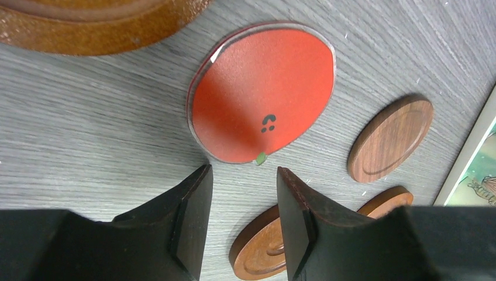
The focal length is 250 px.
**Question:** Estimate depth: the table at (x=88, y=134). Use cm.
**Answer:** 10.8 centimeters.

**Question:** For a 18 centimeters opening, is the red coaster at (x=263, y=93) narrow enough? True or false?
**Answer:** True.

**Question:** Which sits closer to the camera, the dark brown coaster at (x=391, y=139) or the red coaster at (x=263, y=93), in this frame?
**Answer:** The red coaster.

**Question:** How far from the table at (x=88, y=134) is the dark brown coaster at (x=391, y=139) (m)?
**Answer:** 0.219 meters.

